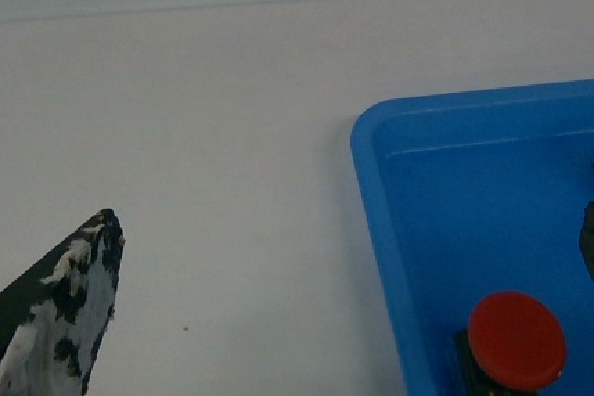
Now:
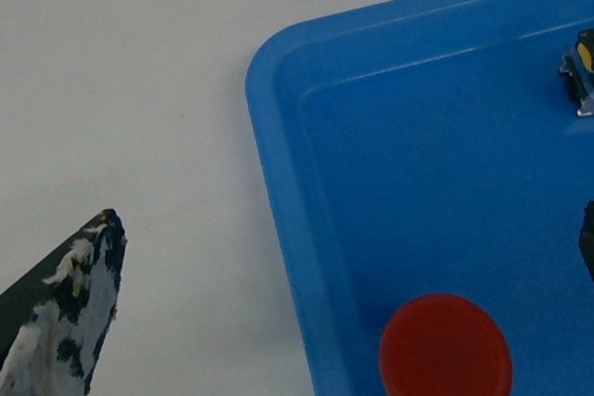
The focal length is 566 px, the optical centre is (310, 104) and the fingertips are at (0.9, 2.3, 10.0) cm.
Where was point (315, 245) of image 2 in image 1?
[404, 265]
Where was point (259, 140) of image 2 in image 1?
[361, 182]
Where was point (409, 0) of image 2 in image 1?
[479, 93]
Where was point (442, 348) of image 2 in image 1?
[516, 326]
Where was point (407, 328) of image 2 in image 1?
[491, 310]
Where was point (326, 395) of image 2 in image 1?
[412, 378]
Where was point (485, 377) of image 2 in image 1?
[547, 348]
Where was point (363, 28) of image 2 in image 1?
[444, 109]
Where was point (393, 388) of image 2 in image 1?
[480, 351]
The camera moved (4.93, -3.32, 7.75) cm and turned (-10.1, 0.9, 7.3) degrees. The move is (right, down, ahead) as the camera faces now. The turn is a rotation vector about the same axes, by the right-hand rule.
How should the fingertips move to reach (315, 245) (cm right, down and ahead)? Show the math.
Same point in image 1: (404, 265)
Lens distortion: small
With the camera's turn undone = (404, 265) rotated by (10.1, -0.9, -7.3) degrees = (405, 149)
Parallax in y = 149 - 245 = -96 px
Pixels from centre = 149 - 104 = 45 px
Depth = (focal length * move down - pixels from centre * move ahead) / parallax = (566 * (-3.32) - 45 * 7.75) / (-96) = (-1879.12 - 348.75) / (-96) = -2227.87 / (-96) = 23.2 cm
Right of the camera = (x - centre x) * depth / focal length = (315 - 310) * 23.2 / 566 = 0.2 cm
Down from the camera = (y - centre y) * depth / focal length = (245 - 104) * 23.2 / 566 = 5.8 cm
From the fingertips = (right, down, depth) - fingertips = (0.2, 5.8, 23.2) - (0.9, 2.3, 10.0) = (-0.7, 3.5, 13.2) cm
Would closing now pinch that exact spot? no
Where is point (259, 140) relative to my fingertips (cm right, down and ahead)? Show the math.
Same point in image 1: (361, 182)
Lens distortion: small
With the camera's turn undone = (361, 182) rotated by (10.1, -0.9, -7.3) degrees = (355, 75)
Parallax in x = 355 - 259 = 96 px
Pixels from centre = 355 - 310 = 45 px
Depth = (focal length * move right - pixels from centre * move ahead) / parallax = (566 * 4.93 - 45 * 7.75) / 96 = (2790.38 - 348.75) / 96 = 2441.63 / 96 = 25.4 cm
Right of the camera = (x - centre x) * depth / focal length = (259 - 310) * 25.4 / 566 = -2.3 cm
Down from the camera = (y - centre y) * depth / focal length = (140 - 104) * 25.4 / 566 = 1.6 cm
From the fingertips = (right, down, depth) - fingertips = (-2.3, 1.6, 25.4) - (0.9, 2.3, 10.0) = (-3.2, -0.7, 15.4) cm
Would closing now pinch that exact spot? no
